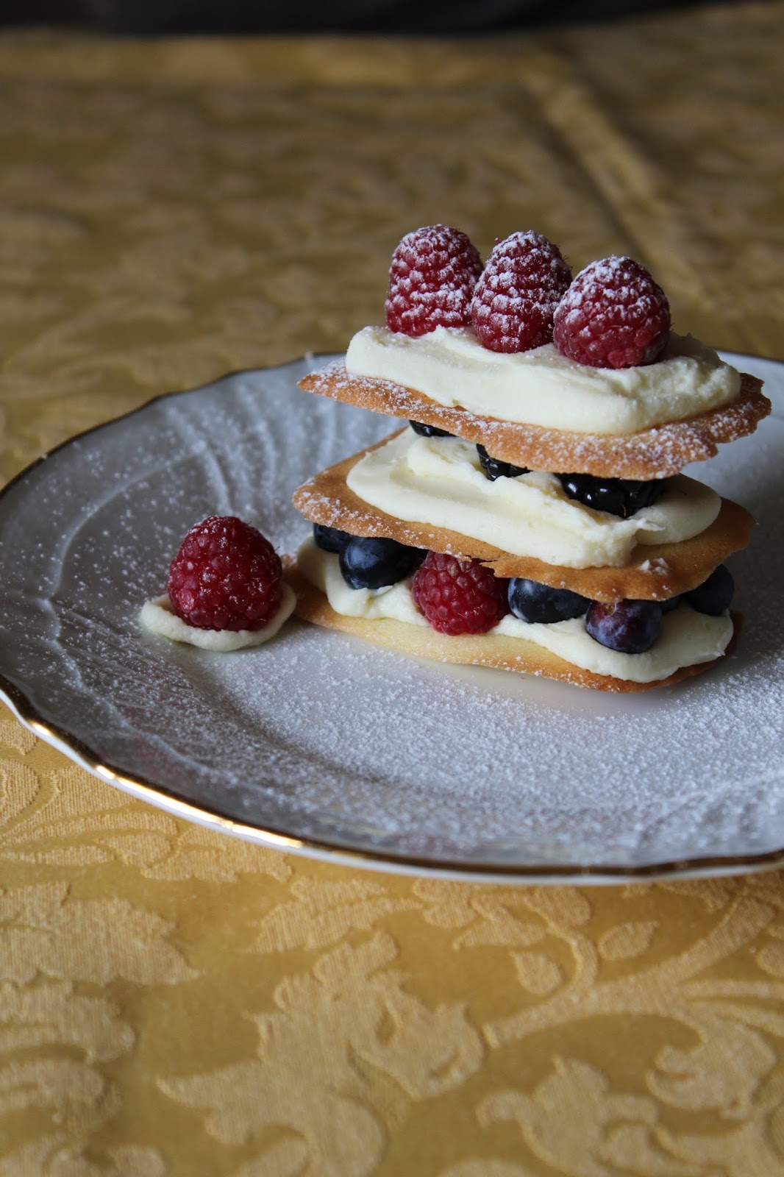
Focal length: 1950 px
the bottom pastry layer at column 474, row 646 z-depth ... 14.4 in
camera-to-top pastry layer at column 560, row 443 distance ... 13.6 in
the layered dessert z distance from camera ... 14.2 in
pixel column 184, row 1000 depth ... 11.7 in
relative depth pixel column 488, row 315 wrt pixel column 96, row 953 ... 2.0 in
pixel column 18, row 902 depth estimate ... 12.4 in
